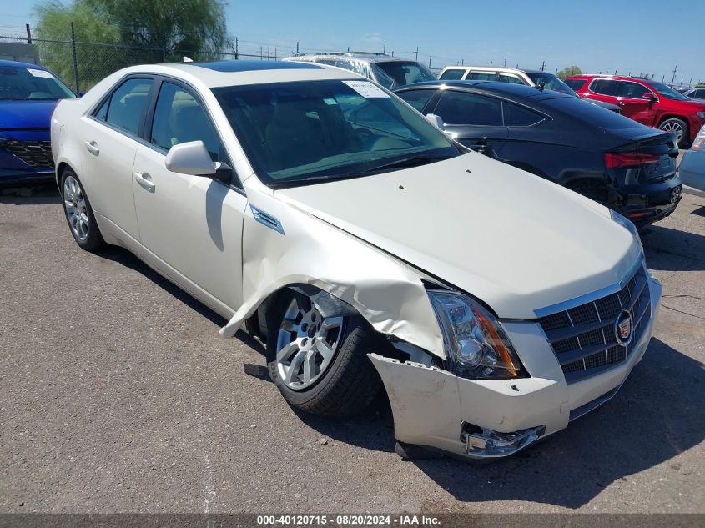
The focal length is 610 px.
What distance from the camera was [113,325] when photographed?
13.4 ft

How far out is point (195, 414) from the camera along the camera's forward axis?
3174mm

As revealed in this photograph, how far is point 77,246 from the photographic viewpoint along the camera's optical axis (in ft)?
18.2

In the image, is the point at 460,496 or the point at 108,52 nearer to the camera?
the point at 460,496

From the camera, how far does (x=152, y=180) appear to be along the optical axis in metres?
3.85

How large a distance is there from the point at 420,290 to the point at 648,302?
1374mm

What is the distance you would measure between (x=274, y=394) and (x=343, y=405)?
2.06 ft

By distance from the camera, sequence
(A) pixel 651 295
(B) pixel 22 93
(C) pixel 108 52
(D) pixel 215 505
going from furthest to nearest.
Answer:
(C) pixel 108 52 > (B) pixel 22 93 > (A) pixel 651 295 > (D) pixel 215 505

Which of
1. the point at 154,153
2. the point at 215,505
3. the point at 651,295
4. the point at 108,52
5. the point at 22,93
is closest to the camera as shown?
the point at 215,505

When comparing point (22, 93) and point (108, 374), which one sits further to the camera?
point (22, 93)

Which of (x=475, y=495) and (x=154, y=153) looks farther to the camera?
(x=154, y=153)

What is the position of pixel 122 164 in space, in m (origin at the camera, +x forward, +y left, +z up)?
(4.19, 1.59, 0.68)

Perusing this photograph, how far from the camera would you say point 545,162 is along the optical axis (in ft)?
18.6

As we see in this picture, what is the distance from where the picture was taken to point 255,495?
2619 millimetres

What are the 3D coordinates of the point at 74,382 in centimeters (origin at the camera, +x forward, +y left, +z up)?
(344, 157, -67)

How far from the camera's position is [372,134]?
388cm

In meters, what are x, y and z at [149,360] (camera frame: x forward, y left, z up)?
(3.67, 1.22, -0.58)

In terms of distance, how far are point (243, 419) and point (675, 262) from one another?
438 cm

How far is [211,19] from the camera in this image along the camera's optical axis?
24.4m

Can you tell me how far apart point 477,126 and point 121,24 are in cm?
2108

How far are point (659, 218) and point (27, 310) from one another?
17.4 feet

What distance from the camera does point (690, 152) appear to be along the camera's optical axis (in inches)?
263

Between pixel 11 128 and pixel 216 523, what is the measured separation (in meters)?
6.22
